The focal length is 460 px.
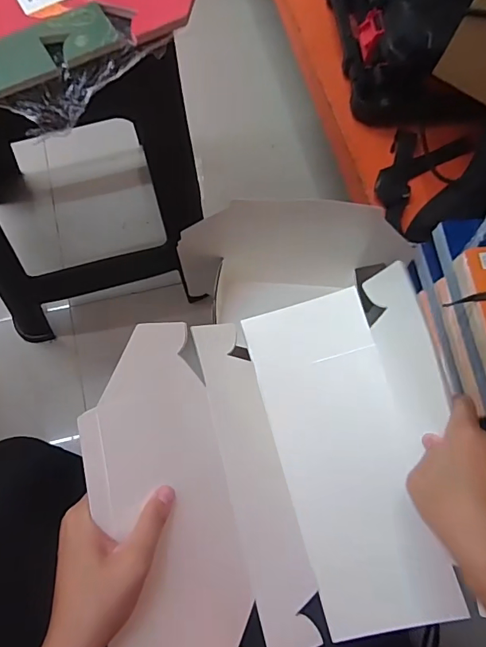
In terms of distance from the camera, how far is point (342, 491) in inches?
15.78

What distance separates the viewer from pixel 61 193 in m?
0.89

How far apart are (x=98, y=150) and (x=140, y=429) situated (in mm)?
760

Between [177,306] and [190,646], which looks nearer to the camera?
[190,646]

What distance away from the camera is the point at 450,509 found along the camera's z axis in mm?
307

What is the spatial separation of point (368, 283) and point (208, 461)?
0.21 m

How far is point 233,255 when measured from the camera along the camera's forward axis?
2.068 feet

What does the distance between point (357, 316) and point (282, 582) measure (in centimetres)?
23.6

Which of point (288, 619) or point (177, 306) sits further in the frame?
point (177, 306)

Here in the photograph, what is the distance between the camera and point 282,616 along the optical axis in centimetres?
36.4

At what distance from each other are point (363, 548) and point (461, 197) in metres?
0.45

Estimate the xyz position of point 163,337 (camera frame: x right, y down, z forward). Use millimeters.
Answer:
(-63, 12, 359)

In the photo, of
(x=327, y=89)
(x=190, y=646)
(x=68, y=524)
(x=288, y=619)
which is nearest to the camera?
(x=68, y=524)

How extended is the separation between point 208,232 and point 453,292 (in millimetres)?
293

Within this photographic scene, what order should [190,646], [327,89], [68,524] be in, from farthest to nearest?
[327,89], [190,646], [68,524]

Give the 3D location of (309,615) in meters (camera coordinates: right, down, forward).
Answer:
(0.054, 0.243, 0.374)

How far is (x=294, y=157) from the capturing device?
95.7 centimetres

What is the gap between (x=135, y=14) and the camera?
40.1cm

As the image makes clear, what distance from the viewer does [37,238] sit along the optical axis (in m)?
0.84

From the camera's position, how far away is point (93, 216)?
0.87 metres

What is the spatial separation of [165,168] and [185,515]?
40.9 centimetres

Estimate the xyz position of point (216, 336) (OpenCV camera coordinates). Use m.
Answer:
(-0.025, 0.013, 0.409)

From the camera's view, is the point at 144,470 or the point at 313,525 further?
the point at 313,525
